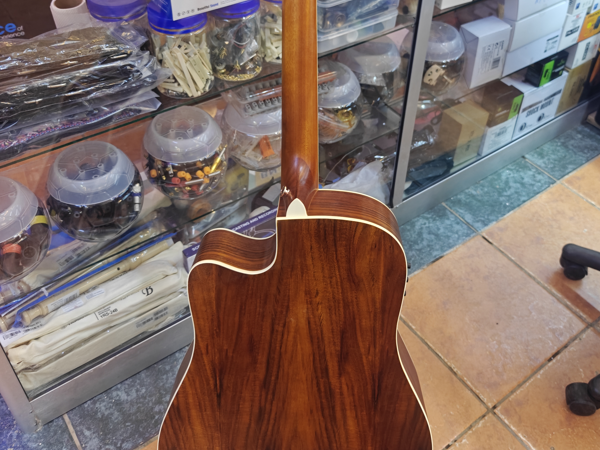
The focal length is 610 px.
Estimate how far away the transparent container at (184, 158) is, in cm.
116.6
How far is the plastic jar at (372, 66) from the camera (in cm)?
138.2
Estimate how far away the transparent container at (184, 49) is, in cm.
100.6
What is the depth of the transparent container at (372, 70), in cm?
138.2
